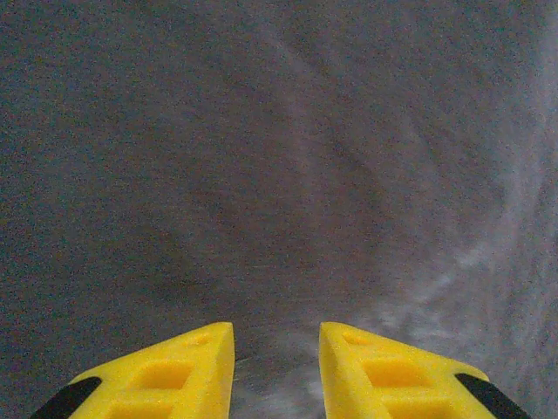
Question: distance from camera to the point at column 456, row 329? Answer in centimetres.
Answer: 19 cm

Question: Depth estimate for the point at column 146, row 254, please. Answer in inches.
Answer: 5 in

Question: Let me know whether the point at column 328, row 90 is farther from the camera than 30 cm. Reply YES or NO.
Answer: NO

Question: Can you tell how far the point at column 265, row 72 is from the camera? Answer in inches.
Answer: 5 in

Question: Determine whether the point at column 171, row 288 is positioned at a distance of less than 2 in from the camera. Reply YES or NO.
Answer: NO

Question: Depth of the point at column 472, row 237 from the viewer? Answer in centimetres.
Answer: 17 cm

